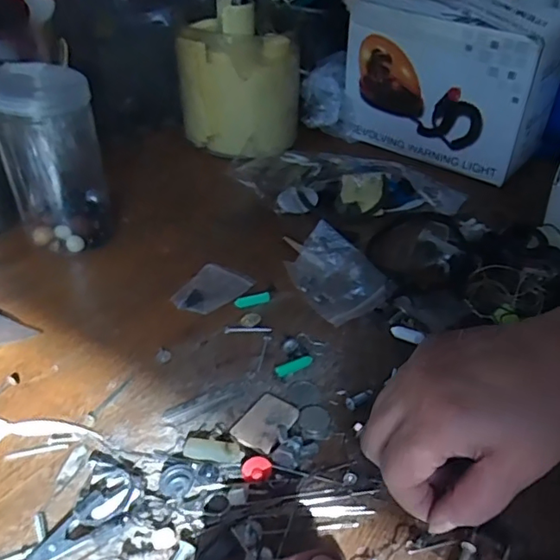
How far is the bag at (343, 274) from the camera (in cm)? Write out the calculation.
Edge pixels: (309, 235), (381, 306)
Real span ≈ 7.7 cm
Span in the image = sqrt((381 - 309)^2 + (306 - 235)^2) = 101 px
Focal length ≈ 540 px
Depth = focal length * real span / span in the image = 540 * 7.7 / 101 = 41.2 cm
